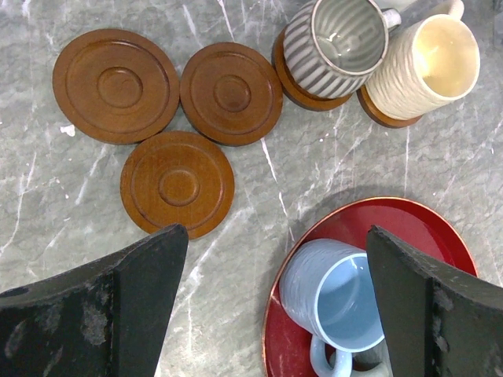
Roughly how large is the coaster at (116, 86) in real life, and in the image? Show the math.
Real size ≈ 10.8 cm
Edge pixels: (76, 126), (156, 45)
Size in pixels = sqrt((156 - 76)^2 + (126 - 45)^2) = 114 px
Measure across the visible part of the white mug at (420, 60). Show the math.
Real size ≈ 8.7 cm
Edge pixels: (407, 29), (440, 106)
Size in pixels = sqrt((440 - 407)^2 + (106 - 29)^2) = 84 px
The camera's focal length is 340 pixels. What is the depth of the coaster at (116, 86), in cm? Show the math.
Distance from the camera = focal length * real size / size in pixels = 340 * 10.8 / 114 = 32.2 cm
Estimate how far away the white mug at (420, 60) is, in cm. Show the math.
Distance from the camera = focal length * real size / size in pixels = 340 * 8.7 / 84 = 35.2 cm
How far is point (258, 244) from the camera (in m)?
0.372
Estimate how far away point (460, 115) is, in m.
0.480
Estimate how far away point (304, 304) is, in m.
0.315
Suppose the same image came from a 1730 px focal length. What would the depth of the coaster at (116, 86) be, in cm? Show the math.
Distance from the camera = focal length * real size / size in pixels = 1730 * 10.8 / 114 = 163.9 cm
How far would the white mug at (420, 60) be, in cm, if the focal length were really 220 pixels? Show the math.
Distance from the camera = focal length * real size / size in pixels = 220 * 8.7 / 84 = 22.8 cm
